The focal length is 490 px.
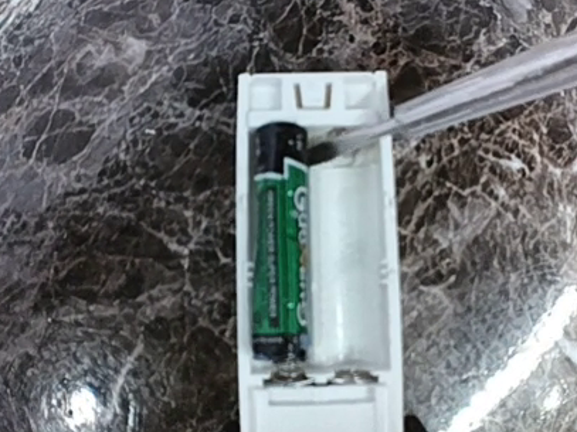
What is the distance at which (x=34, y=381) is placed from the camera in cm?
10.1

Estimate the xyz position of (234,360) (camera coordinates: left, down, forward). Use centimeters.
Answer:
(1.2, 3.2, 10.4)

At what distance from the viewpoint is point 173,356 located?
0.104m

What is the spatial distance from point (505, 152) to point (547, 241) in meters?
0.025

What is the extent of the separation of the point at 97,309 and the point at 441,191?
0.279 feet

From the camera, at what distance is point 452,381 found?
0.104 meters

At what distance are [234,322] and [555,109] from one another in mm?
100

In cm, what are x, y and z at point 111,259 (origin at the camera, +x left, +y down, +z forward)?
(4.1, 1.0, 10.7)

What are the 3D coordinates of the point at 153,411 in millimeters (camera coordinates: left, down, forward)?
(31, 44, 101)

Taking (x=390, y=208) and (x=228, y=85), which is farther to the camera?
(x=228, y=85)

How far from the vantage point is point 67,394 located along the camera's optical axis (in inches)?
3.98

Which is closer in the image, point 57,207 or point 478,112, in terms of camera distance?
point 478,112

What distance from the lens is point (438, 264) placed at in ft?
0.357

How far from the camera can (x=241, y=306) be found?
8.4 centimetres

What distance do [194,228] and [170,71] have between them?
0.131 feet

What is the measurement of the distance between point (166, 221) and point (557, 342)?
9.9 cm

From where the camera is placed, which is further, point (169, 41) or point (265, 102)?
point (169, 41)

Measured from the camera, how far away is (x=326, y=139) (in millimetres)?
91

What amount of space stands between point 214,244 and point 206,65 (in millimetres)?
44

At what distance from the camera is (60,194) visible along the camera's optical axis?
0.357 feet

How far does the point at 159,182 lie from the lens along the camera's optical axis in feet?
0.361
